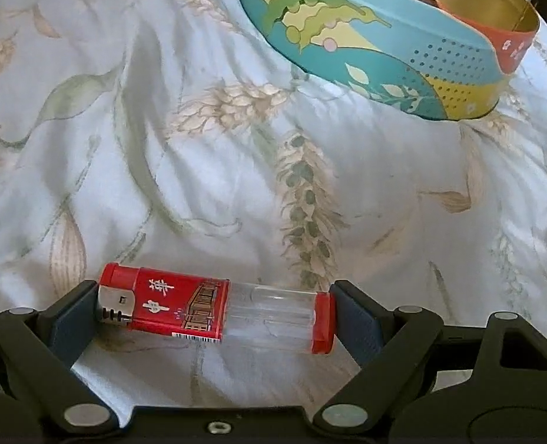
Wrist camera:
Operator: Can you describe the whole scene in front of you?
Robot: A pale, slightly wrinkled cloth with a faded leafy print fills most of the view. Near the bottom, a shiny cylindrical object, part red and part clear, sits between the tips of your black gripper. At the upper right, part of a rounded container in teal, yellow and orange tones is visible.
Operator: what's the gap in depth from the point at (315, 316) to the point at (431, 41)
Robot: Around 4.5 inches.
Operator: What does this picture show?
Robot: A red and clear cylindrical object lies between your black gripper fingers, over a pale cloth with a faded leafy pattern, with part of a colourful container at the top.
